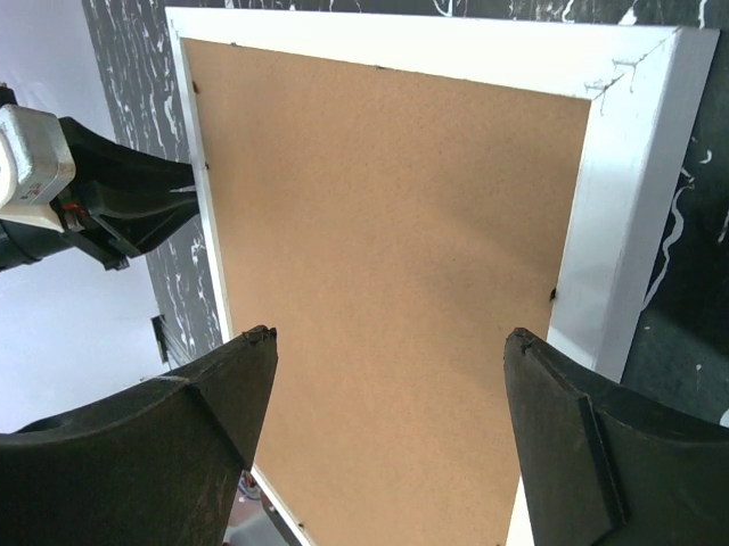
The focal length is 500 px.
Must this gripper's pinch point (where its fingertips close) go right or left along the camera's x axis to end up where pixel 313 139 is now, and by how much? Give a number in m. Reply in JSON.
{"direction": "left", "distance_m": 0.031}

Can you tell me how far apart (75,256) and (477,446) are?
0.708 m

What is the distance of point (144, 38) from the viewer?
0.482m

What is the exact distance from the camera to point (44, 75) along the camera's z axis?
648 millimetres

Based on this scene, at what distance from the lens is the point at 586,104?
132mm

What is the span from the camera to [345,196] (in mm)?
243

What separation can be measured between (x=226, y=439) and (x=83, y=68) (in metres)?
0.711

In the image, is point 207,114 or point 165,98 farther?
point 165,98

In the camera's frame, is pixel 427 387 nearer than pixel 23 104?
Yes

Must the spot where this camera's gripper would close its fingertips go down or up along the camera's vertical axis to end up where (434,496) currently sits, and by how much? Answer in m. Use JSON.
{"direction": "down", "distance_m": 0.102}

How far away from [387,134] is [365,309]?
0.315 feet

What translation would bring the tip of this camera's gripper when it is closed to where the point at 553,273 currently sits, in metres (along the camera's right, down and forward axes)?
(0.056, -0.019, 0.010)

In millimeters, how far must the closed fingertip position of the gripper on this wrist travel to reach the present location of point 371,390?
142

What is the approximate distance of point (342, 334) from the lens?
28.9 cm

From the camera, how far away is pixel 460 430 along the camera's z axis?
22.6 centimetres

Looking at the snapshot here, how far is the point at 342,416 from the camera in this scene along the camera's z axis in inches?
12.71

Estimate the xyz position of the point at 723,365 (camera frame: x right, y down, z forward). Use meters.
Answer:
(0.107, 0.028, 0.136)

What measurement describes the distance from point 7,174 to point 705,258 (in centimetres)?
32.2

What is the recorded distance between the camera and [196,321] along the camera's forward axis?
2.095 feet

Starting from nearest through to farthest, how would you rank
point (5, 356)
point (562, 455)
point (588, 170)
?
point (562, 455) < point (588, 170) < point (5, 356)

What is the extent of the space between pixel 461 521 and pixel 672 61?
227 mm

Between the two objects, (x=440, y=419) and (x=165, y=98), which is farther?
(x=165, y=98)

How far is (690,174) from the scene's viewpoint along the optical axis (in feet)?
0.427

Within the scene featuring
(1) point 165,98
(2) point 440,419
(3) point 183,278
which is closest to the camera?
(2) point 440,419

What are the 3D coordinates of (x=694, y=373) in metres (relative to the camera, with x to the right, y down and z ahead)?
(0.103, 0.032, 0.144)

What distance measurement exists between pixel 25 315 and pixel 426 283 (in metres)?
0.724

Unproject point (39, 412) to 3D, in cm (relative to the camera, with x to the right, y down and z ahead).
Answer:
(-49.4, 21.4, 79.6)
